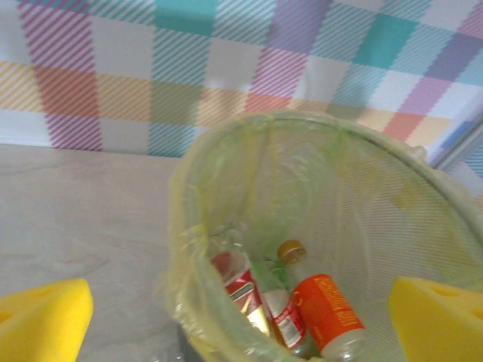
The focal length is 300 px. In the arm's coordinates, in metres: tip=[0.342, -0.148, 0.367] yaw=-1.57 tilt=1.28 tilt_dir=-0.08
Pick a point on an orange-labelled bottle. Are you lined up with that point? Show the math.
Orange-labelled bottle: at (336, 328)
Where the gripper would land, going straight down: below the image
Offset right in the image ≈ 0.168 m
Offset up in the image ≈ 0.078 m
Image right, in the arm's axes = (cos(yaw), sin(yaw)) = (cos(-1.57), sin(-1.57)) = (0.001, -1.000)
Image up, in the arm's axes = (-sin(yaw), cos(yaw)) = (1.000, 0.001)
Move = offset right × image right + offset up × image up = 0.168 × (0.001, -1.000) + 0.078 × (1.000, 0.001) = (0.078, -0.168) m
Goal = tip + move = (0.342, -0.148) + (0.078, -0.168) = (0.420, -0.316) m
Distance to move = √(0.078² + (-0.168)²) = 0.185 m
Lined up (within 0.02 m)? 0.185 ≥ 0.02, so no
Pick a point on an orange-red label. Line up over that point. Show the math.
Orange-red label: at (327, 314)
Where the gripper would land, going straight down: below the image
Offset right in the image ≈ 0.164 m
Offset up in the image ≈ 0.094 m
Image right, in the arm's axes = (cos(yaw), sin(yaw)) = (cos(-1.57), sin(-1.57)) = (0.001, -1.000)
Image up, in the arm's axes = (-sin(yaw), cos(yaw)) = (1.000, 0.001)
Move = offset right × image right + offset up × image up = 0.164 × (0.001, -1.000) + 0.094 × (1.000, 0.001) = (0.094, -0.164) m
Goal = tip + move = (0.342, -0.148) + (0.094, -0.164) = (0.436, -0.312) m
Distance to move = √(0.094² + (-0.164)²) = 0.189 m
Already lined up (within 0.02 m)? 0.189 ≥ 0.02, so no
